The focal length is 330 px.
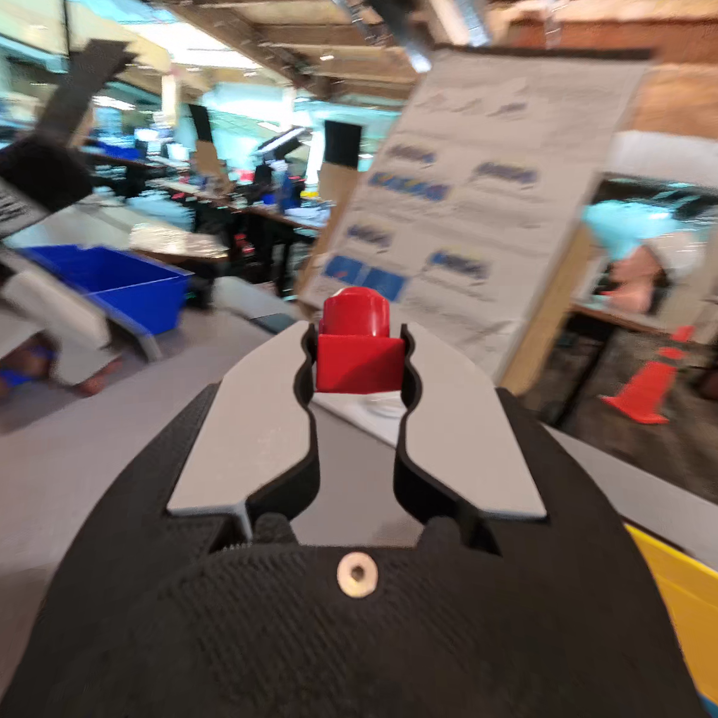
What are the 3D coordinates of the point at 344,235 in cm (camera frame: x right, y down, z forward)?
(-2.1, -17.9, 46.4)

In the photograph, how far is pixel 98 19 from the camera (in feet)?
14.270

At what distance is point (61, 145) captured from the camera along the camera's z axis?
0.734 ft

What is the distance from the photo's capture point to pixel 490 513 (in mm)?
65

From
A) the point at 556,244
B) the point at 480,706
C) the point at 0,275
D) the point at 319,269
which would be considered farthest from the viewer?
the point at 319,269

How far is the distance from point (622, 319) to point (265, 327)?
1440 mm

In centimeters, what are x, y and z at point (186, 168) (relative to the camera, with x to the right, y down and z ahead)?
(-255.1, -283.9, 478.5)

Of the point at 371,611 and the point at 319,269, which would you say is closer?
the point at 371,611

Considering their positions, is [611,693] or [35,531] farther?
[35,531]

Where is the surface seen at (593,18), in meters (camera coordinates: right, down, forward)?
(2.659, -3.877, 3.580)

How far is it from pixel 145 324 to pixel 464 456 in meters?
0.603

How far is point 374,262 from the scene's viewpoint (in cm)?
43.9

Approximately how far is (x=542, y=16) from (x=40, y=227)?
5607 millimetres

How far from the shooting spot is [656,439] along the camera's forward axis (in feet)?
7.304

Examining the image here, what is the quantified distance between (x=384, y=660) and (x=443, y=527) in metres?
0.023

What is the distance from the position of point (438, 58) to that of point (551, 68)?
0.547 feet

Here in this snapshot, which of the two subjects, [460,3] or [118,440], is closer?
[118,440]

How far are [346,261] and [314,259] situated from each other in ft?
0.177

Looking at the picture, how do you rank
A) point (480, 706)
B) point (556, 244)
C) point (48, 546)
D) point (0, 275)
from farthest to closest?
point (556, 244), point (48, 546), point (0, 275), point (480, 706)

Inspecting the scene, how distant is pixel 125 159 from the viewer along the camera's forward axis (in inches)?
138.19

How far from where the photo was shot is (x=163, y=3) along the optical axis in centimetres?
445.9

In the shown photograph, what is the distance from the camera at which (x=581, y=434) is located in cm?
204.4

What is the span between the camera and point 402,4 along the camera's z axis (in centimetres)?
312.9
